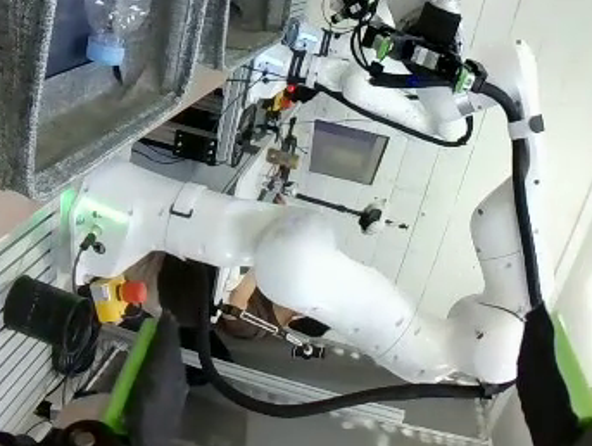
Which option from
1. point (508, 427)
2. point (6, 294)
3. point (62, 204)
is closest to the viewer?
point (6, 294)

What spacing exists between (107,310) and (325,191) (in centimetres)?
272.7

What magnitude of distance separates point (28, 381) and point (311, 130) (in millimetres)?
2163

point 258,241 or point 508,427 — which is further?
point 508,427

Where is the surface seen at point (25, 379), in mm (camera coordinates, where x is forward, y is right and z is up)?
(879, -413, -245)

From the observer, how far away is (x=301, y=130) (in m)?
2.918

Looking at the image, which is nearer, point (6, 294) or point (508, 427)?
point (6, 294)

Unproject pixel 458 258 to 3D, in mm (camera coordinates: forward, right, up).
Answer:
(3878, 1025, -234)

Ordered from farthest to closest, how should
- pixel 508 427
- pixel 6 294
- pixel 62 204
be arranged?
pixel 508 427, pixel 62 204, pixel 6 294

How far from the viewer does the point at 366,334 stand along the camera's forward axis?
0.852 metres

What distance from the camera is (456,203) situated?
12.228ft

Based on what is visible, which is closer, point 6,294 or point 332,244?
point 6,294

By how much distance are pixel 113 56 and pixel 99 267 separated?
1.783ft

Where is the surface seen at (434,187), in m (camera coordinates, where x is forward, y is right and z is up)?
(3.708, 0.832, 0.207)

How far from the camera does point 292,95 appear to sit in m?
2.294

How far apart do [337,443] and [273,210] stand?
320.1 centimetres

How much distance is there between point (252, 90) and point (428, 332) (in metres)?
1.303

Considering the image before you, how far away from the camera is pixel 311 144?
290.5 centimetres

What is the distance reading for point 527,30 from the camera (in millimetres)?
3337

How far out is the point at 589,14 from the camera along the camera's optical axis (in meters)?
3.219

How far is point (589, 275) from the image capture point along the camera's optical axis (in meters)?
3.513

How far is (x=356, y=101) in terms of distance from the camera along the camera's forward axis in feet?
6.483

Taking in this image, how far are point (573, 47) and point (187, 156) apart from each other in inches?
97.86
